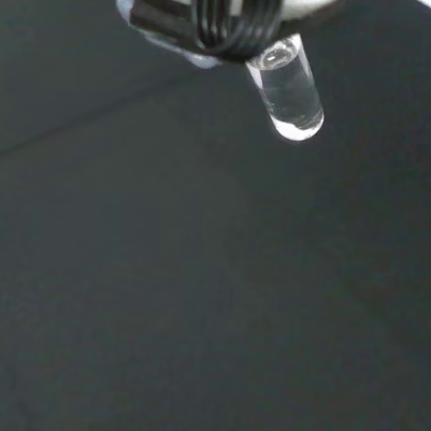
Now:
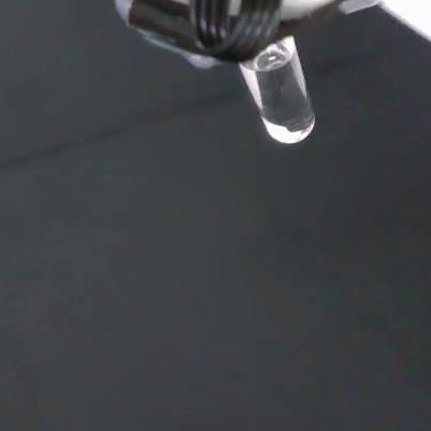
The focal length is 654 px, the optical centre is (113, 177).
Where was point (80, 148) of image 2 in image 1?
[61, 139]
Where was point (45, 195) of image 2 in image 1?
[28, 187]
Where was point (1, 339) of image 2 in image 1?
out of view
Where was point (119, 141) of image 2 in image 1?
[100, 128]
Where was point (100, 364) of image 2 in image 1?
[91, 352]
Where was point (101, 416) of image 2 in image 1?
[94, 403]
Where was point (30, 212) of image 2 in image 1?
[14, 206]
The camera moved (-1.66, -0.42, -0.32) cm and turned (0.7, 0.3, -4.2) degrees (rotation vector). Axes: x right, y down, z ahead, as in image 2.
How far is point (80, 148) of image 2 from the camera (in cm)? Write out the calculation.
Same point in image 1: (61, 139)
Lens distortion: small
Without the rotation = (61, 139) rotated by (-0.7, -0.3, 4.2) degrees = (60, 143)
Parallax in x = 60 - 80 = -20 px
Pixels from centre = 60 - 113 = -53 px
Depth = (focal length * move right - pixels from centre * move ahead) / parallax = (654 * (-1.66) - (-53) * (-0.32)) / (-20) = (-1085.64 - 16.96) / (-20) = -1102.6 / (-20) = 55.1 cm
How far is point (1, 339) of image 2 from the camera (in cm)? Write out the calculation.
Same point in image 1: out of view, so can't triangulate
Estimated depth ≈ 43.1 cm
